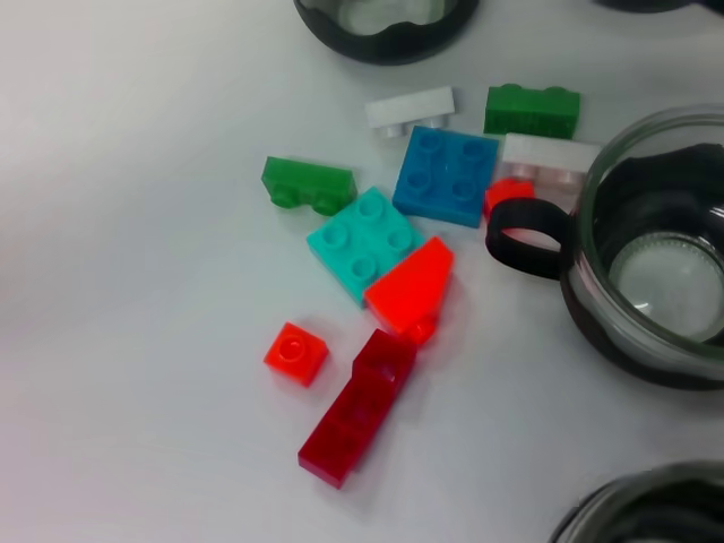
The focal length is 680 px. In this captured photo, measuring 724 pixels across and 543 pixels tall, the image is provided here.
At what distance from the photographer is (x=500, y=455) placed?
0.211m

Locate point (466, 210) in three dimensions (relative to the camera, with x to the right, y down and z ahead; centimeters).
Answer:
(3.3, -2.2, 23.3)

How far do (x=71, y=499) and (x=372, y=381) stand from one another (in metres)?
0.103

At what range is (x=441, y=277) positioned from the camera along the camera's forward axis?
220mm

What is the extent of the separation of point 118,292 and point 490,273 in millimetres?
132

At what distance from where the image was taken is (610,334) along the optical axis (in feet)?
0.648

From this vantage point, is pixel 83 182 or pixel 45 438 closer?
pixel 45 438

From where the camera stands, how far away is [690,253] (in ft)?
0.750

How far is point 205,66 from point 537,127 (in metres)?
0.136

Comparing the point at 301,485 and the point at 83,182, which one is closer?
the point at 301,485

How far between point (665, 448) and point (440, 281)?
84 mm

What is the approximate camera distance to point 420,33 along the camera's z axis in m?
0.253

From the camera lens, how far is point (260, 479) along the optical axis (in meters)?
0.216

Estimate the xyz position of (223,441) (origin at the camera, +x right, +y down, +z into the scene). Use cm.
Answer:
(-4.7, 5.3, 22.2)

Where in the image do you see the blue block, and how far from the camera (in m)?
(447, 174), 0.240 m

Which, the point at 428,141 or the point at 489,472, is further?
the point at 428,141

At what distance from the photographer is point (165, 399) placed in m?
0.230

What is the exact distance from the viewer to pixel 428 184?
237 mm
